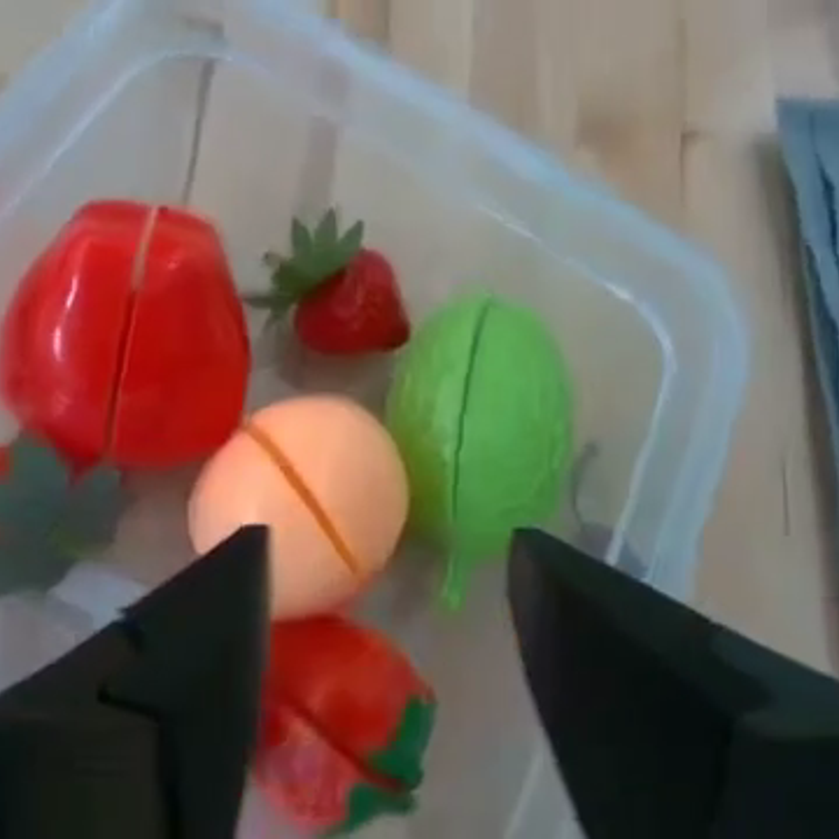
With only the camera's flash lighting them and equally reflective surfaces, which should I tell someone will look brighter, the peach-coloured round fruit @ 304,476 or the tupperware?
The peach-coloured round fruit.
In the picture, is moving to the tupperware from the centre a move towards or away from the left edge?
Towards.
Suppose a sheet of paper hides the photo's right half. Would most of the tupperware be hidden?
No.
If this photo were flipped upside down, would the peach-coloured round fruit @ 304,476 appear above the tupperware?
Yes.
